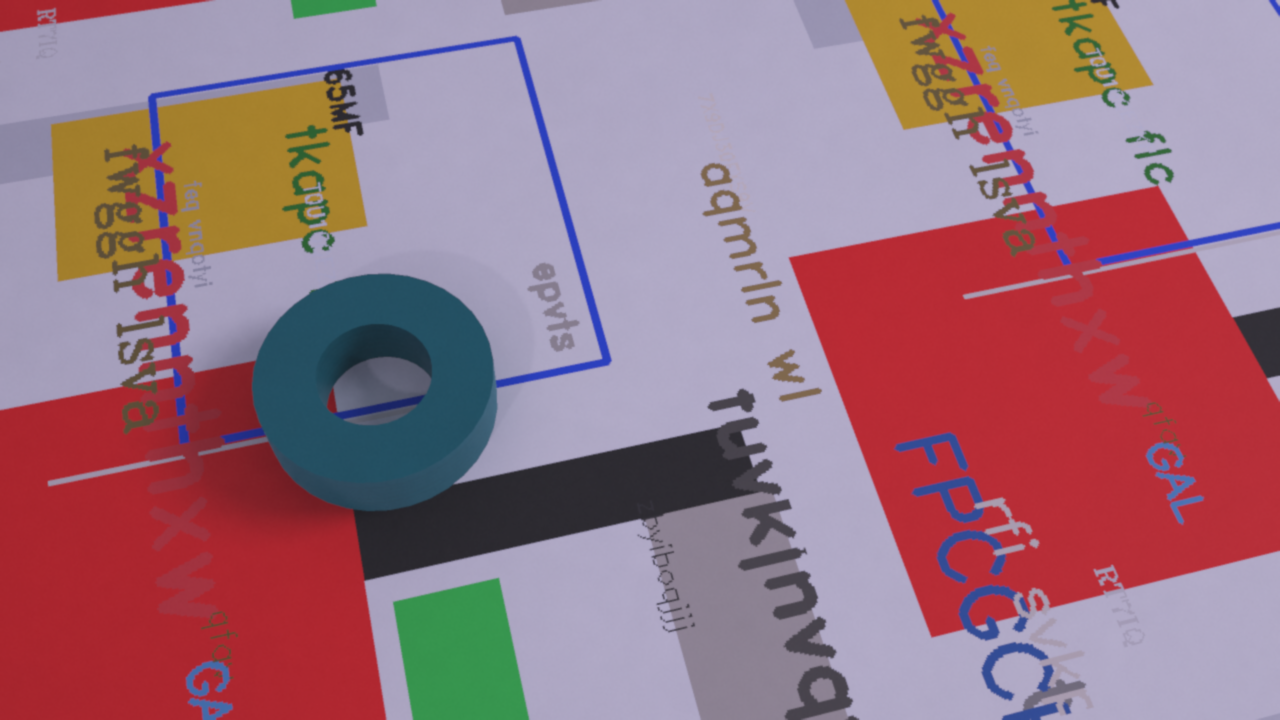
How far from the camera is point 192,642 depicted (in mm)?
331

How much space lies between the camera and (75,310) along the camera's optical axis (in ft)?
1.24

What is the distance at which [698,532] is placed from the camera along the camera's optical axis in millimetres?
352

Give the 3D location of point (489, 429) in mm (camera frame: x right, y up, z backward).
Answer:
(-43, -20, -360)

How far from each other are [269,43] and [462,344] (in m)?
0.15

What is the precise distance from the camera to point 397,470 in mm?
337

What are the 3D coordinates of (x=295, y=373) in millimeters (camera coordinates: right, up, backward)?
(-95, -4, -350)

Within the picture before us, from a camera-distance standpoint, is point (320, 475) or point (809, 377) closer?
point (320, 475)

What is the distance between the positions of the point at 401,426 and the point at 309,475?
1.08 inches

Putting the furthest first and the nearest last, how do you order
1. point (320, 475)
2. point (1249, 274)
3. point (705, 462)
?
1. point (1249, 274)
2. point (705, 462)
3. point (320, 475)

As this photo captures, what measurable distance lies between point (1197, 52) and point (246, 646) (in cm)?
37.2

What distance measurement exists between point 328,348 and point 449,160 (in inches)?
3.44

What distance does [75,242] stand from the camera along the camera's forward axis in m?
0.39

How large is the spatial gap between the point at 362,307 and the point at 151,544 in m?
0.09

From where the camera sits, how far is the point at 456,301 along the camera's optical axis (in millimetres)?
363

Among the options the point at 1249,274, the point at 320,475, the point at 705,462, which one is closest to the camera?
the point at 320,475

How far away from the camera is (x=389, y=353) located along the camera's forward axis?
0.37 m

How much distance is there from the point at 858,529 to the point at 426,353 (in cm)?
13.1

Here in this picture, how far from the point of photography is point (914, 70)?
440 millimetres

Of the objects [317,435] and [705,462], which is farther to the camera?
[705,462]

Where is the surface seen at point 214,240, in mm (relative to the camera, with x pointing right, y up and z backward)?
(-132, 37, -393)

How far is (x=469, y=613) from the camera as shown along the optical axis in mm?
338

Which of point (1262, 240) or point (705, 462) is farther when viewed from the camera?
point (1262, 240)
